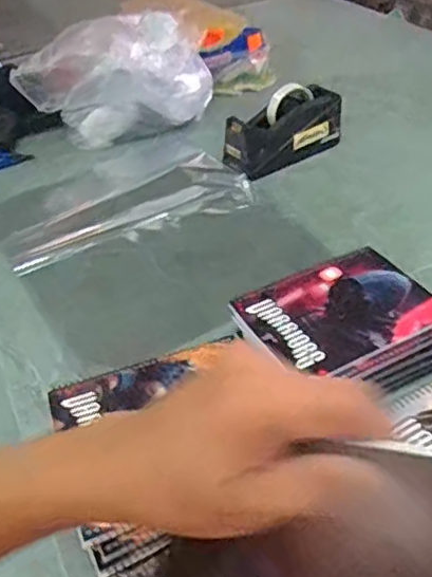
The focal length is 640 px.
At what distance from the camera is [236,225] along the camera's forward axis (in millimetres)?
977

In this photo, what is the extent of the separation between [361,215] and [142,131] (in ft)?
1.59

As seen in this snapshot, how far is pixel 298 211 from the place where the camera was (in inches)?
38.69

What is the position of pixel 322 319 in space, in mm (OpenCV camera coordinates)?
(117, 34, 708)

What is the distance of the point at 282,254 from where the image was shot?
0.90 meters

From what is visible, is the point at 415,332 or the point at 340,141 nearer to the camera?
the point at 415,332

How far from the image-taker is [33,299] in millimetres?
878

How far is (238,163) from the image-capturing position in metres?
1.07

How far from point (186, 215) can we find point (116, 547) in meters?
0.57

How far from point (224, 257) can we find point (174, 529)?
2.203 ft

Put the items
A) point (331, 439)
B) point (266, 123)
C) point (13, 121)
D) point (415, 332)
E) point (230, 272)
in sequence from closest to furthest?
point (331, 439), point (415, 332), point (230, 272), point (266, 123), point (13, 121)

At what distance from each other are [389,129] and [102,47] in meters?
0.54

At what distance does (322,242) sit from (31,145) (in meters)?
0.65

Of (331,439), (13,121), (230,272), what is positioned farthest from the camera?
(13,121)

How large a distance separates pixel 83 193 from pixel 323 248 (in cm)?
46.0

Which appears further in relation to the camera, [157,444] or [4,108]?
[4,108]

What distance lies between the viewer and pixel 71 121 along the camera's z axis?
1.21m

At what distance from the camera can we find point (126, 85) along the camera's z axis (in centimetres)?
111.6

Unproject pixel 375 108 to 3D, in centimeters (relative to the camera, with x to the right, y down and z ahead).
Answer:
(30.7, -34.7, 121.1)

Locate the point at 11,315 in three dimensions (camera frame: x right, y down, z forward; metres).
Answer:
(-0.277, 0.036, 0.869)

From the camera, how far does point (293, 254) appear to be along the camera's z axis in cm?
89.6

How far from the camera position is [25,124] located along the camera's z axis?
1.26m
